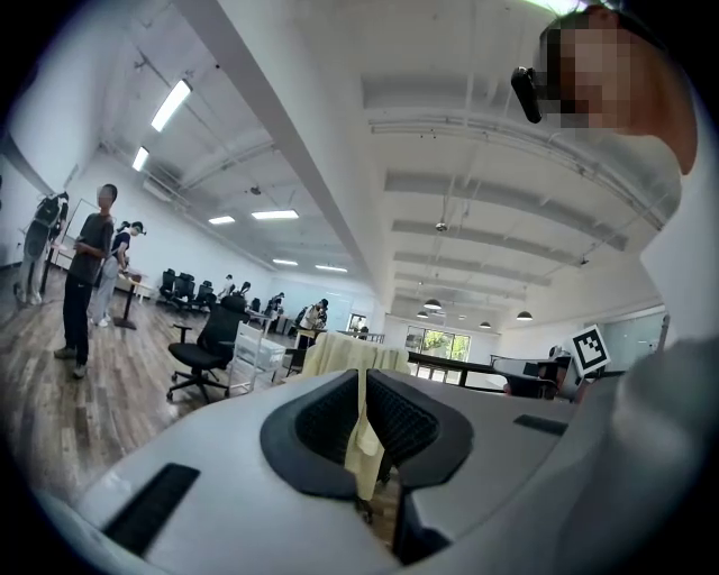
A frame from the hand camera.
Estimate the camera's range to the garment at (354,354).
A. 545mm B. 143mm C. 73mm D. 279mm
A. 545mm
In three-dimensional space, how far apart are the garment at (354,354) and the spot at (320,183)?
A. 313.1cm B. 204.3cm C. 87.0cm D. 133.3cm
D. 133.3cm
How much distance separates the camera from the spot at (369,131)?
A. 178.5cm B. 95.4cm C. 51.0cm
A. 178.5cm
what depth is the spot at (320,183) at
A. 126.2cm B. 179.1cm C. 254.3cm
A. 126.2cm
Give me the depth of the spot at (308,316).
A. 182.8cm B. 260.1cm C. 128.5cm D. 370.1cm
D. 370.1cm
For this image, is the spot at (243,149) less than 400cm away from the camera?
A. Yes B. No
A. Yes
